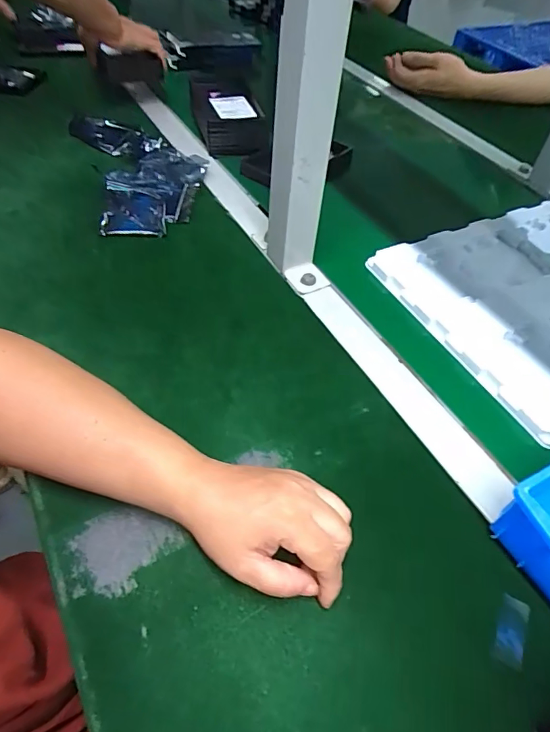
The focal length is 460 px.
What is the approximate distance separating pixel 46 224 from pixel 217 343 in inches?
11.30

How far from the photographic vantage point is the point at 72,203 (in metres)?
0.588

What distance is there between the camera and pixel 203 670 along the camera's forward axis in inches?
11.12

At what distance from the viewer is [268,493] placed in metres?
0.295

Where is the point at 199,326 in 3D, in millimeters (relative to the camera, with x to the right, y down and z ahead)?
(-75, -40, 463)

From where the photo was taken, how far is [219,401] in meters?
0.406

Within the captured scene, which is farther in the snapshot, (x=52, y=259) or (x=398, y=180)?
(x=398, y=180)

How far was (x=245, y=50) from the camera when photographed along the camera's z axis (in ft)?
3.232

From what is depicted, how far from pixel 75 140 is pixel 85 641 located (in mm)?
684

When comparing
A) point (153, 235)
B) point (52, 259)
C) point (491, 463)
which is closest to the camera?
point (491, 463)

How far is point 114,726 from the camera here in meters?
0.261

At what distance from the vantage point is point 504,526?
0.333 m

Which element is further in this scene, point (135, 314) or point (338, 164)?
point (338, 164)

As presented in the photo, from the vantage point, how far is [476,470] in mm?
388

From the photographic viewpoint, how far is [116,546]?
0.324 m

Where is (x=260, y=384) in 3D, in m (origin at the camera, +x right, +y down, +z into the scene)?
(-0.013, 0.017, 0.424)

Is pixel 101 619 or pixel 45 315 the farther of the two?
pixel 45 315

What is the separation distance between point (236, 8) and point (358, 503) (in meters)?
1.412

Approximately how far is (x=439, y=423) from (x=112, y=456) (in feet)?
0.931

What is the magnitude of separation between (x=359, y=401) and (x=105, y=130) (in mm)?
602

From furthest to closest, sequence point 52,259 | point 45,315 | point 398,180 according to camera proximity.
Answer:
point 398,180
point 52,259
point 45,315

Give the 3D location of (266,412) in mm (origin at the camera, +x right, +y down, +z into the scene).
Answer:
(-8, 40, 406)

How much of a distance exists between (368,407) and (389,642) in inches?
7.33
